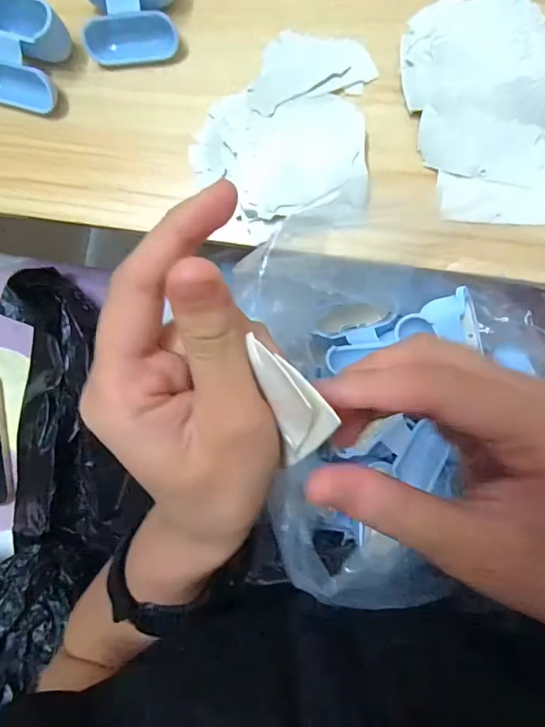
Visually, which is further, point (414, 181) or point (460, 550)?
point (414, 181)

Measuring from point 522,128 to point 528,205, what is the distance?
0.046 meters

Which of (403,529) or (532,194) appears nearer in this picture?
(403,529)

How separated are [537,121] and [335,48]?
13.7 centimetres

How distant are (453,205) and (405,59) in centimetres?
9.7

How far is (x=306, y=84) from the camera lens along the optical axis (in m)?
0.287

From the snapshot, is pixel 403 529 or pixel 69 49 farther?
pixel 69 49

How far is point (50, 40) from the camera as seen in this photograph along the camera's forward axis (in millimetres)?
289

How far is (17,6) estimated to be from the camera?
0.288 meters

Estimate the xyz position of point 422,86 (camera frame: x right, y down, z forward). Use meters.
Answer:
(0.094, -0.175, 0.278)

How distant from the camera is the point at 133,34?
0.954ft

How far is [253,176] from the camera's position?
0.284 metres

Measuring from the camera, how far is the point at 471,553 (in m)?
0.135

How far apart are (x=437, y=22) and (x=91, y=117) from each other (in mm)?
242

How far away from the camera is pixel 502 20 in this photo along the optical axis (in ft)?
0.862

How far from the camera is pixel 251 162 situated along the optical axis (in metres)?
0.284

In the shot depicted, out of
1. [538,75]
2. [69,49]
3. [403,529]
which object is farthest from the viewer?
[69,49]

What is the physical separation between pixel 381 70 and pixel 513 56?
0.077 m

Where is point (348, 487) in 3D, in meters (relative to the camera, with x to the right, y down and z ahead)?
(0.023, 0.038, 0.134)

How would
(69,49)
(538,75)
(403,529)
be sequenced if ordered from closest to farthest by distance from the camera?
(403,529) → (538,75) → (69,49)

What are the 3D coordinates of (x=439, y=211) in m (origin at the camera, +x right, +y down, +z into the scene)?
(0.108, -0.098, 0.288)

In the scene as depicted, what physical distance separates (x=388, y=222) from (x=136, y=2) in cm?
21.8

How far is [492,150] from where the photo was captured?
0.911ft
